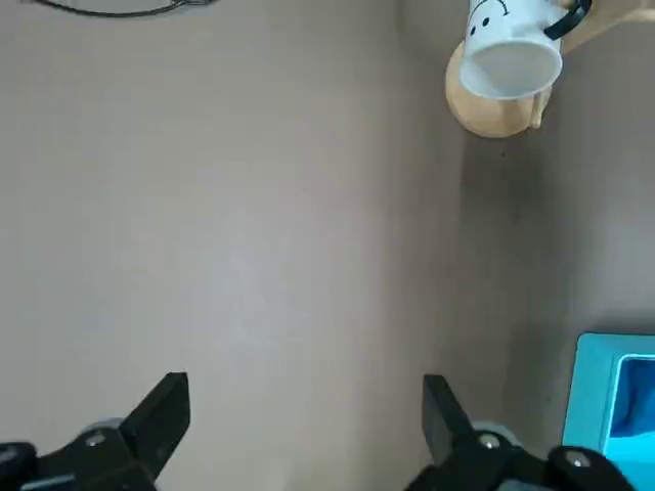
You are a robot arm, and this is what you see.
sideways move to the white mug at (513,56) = 17.7 centimeters right
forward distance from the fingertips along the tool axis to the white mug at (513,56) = 24.4 centimeters
